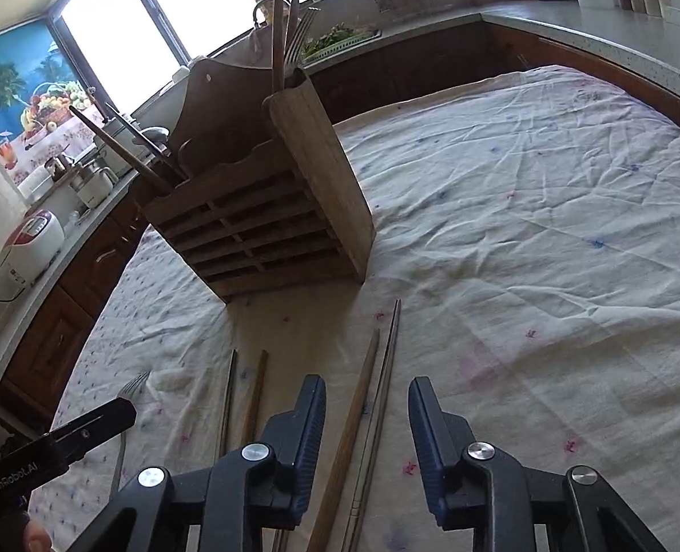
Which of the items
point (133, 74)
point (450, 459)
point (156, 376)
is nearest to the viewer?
point (450, 459)

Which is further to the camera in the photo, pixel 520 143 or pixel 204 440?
pixel 520 143

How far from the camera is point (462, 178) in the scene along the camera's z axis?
0.282 meters

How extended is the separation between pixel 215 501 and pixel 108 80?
265.9 centimetres

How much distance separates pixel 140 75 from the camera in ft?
5.652

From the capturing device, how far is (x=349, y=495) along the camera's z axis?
145mm

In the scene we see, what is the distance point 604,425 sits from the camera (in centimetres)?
11.1

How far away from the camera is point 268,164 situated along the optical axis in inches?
7.59

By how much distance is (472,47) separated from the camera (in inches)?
36.41

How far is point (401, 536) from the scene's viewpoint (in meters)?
0.121

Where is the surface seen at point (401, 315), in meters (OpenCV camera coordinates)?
(0.037, 0.024, 0.210)

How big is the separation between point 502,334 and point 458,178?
0.538ft

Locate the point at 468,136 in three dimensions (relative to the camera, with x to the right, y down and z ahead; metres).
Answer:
(0.132, -0.149, 0.333)

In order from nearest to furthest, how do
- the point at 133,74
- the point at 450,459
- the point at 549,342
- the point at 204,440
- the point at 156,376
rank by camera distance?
the point at 450,459, the point at 549,342, the point at 204,440, the point at 156,376, the point at 133,74

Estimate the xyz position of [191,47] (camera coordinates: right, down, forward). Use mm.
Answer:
(-899, -1357, 1632)

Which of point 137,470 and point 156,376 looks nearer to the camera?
point 137,470

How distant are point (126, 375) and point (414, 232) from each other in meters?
0.310

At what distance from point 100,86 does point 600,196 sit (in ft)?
8.788

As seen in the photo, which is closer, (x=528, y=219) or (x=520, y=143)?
(x=528, y=219)

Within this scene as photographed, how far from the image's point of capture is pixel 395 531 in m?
0.123

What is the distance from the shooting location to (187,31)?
1.559m

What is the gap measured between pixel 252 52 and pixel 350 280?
67.11 inches

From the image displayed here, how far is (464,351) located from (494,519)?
127mm
